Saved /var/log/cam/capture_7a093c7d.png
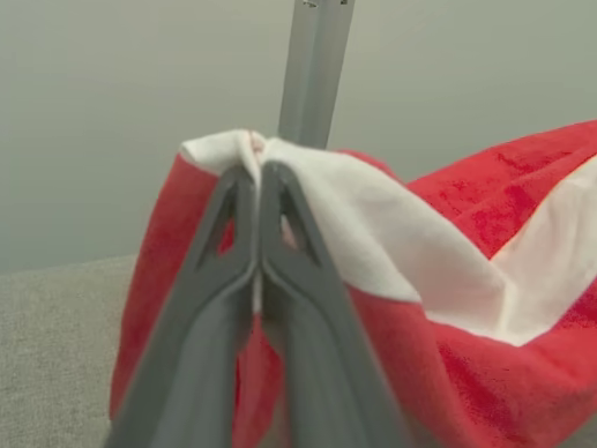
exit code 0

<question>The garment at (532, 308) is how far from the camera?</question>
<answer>about 188 millimeters</answer>
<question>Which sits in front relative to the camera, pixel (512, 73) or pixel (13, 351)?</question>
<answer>pixel (13, 351)</answer>
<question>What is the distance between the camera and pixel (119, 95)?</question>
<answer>about 545 millimeters</answer>
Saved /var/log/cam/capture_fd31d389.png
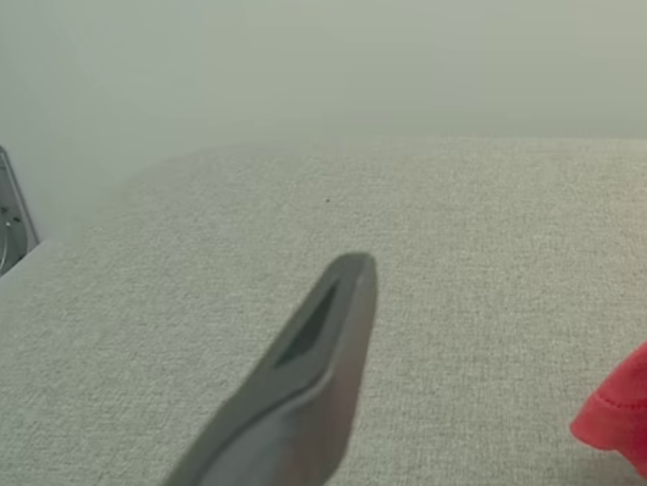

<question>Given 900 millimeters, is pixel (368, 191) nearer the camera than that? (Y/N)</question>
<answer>Y</answer>
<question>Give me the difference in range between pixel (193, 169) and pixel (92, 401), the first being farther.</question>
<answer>about 219 millimeters</answer>
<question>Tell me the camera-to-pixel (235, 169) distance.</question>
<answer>about 519 millimeters</answer>
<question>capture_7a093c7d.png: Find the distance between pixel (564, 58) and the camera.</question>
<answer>about 769 millimeters</answer>
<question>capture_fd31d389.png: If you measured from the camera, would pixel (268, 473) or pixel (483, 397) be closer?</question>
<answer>pixel (268, 473)</answer>
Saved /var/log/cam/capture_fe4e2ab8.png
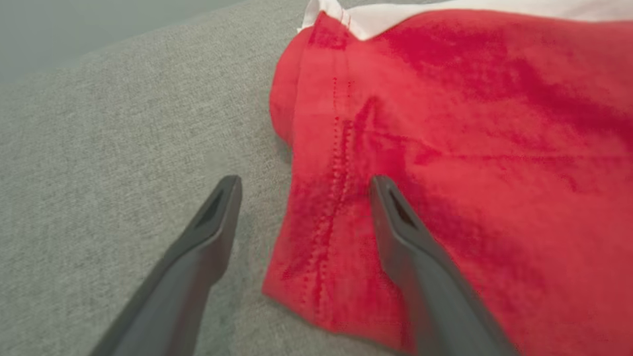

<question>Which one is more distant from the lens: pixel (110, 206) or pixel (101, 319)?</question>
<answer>pixel (110, 206)</answer>
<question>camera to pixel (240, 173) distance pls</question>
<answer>about 127 millimeters</answer>
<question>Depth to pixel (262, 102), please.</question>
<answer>about 151 millimeters</answer>
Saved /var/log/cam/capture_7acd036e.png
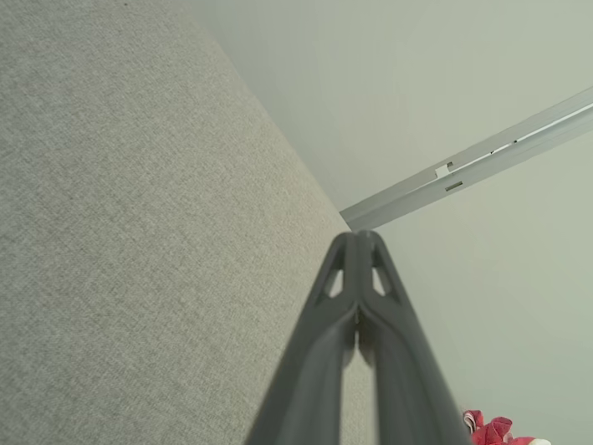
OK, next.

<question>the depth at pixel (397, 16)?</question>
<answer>about 634 millimeters</answer>
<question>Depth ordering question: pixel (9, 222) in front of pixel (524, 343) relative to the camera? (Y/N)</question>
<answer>Y</answer>
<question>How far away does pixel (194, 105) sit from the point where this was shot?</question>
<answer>about 320 millimeters</answer>
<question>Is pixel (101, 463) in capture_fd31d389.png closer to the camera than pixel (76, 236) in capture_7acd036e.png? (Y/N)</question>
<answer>N</answer>
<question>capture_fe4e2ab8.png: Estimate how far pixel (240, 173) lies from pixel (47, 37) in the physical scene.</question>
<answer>about 473 millimeters</answer>
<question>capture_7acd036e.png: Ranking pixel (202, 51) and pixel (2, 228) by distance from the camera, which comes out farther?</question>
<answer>pixel (202, 51)</answer>
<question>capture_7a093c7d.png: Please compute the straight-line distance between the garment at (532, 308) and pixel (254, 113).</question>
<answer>about 476 millimeters</answer>
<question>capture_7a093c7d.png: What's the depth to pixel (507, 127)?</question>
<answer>about 794 millimeters</answer>
